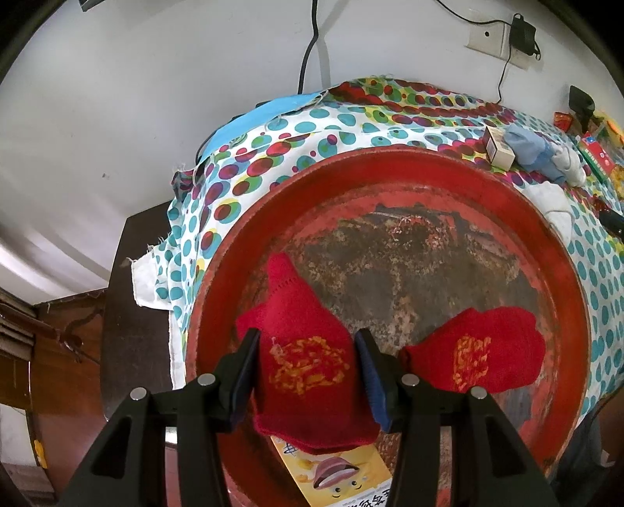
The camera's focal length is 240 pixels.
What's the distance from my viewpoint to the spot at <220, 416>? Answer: The spot at <220, 416> sits about 64 mm away.
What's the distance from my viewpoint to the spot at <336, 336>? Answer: The spot at <336, 336> sits about 101 mm away.
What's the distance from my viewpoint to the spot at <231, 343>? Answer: The spot at <231, 343> sits about 160 mm away.
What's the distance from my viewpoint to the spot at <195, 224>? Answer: The spot at <195, 224> sits about 286 mm away.
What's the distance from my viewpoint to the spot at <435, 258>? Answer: The spot at <435, 258> sits about 175 mm away.
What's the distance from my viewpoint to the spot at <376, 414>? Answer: The spot at <376, 414> sits about 73 mm away.
